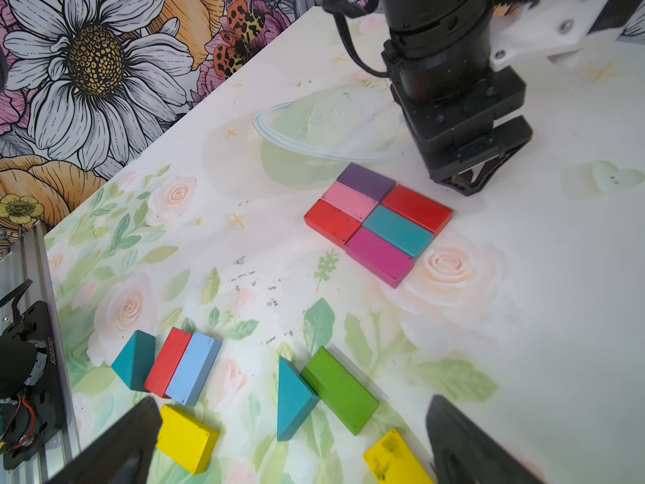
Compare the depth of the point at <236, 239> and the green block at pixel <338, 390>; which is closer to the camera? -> green block at pixel <338, 390>
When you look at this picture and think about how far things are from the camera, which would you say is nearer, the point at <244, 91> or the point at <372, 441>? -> point at <372, 441>
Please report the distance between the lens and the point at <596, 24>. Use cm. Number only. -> 19
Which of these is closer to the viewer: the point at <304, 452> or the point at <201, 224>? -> point at <304, 452>
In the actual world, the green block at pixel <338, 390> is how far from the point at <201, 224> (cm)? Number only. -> 27
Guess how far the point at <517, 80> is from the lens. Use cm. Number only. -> 20
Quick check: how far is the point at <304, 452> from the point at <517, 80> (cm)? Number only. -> 29
